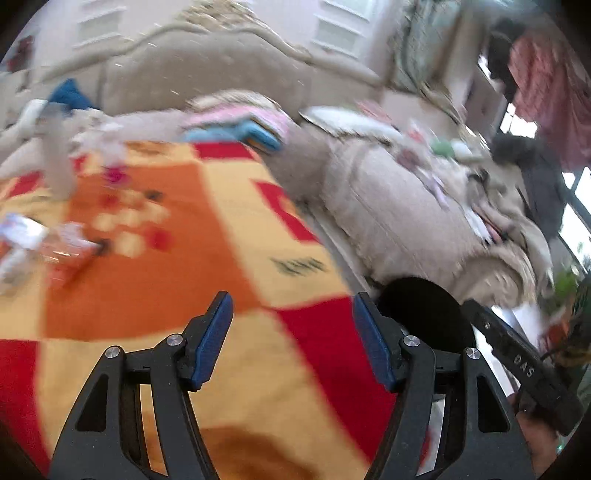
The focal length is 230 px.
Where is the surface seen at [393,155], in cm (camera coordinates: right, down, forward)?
(58.0, -48.9, 114.2)

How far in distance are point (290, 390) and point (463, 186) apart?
1157 mm

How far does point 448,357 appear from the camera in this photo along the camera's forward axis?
65mm

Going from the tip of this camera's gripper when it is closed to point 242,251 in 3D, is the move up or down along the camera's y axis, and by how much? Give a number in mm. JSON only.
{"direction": "up", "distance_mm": 23}

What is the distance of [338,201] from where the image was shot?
3.707 ft

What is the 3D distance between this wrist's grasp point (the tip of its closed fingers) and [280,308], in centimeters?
8.6

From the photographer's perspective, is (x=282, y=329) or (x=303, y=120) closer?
(x=282, y=329)

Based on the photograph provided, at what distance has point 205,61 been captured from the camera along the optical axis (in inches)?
39.59

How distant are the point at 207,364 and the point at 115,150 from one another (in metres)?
0.370

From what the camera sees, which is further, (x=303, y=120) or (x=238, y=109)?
(x=303, y=120)

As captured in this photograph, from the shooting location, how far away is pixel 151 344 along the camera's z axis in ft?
0.503

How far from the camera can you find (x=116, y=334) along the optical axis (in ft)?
0.482

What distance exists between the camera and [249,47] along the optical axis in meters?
1.051

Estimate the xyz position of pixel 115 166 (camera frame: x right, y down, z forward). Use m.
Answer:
(-0.288, -0.122, 0.273)

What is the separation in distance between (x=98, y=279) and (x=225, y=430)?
0.646 ft

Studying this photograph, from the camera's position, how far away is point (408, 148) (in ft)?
3.356

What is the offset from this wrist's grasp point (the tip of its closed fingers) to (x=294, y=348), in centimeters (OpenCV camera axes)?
(0.3, 5.7, 4.9)

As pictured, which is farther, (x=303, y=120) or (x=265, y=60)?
(x=303, y=120)

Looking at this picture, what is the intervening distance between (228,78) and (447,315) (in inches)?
61.89

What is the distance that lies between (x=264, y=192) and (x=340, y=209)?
2.666 ft

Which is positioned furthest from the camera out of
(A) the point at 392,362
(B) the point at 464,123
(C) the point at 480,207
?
(B) the point at 464,123

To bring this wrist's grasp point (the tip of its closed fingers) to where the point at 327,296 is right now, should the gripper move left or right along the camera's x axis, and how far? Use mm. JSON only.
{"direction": "right", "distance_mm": 38}

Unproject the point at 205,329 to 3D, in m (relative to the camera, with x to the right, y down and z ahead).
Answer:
(-0.035, 0.036, 0.083)

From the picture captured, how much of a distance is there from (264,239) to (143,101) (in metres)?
1.474

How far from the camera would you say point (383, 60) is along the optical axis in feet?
4.884

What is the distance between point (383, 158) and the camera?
103.8cm

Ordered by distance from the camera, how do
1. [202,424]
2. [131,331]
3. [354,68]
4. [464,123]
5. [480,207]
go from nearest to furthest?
[202,424]
[131,331]
[480,207]
[464,123]
[354,68]
